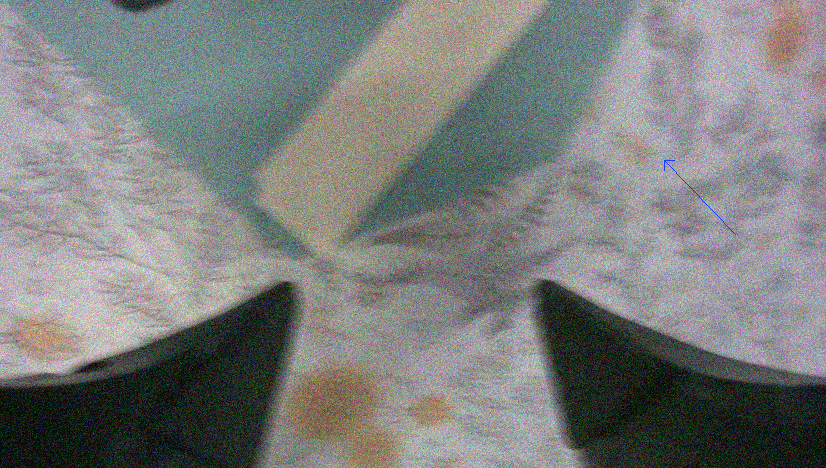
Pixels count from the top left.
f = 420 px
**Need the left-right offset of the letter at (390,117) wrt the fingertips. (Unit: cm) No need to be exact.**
Compared with the fingertips, the letter at (390,117) sits off to the side by 1 cm left.

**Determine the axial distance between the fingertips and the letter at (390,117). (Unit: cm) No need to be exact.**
Along the gripper's pointing direction, the letter at (390,117) lies ahead of the fingertips by 7 cm.

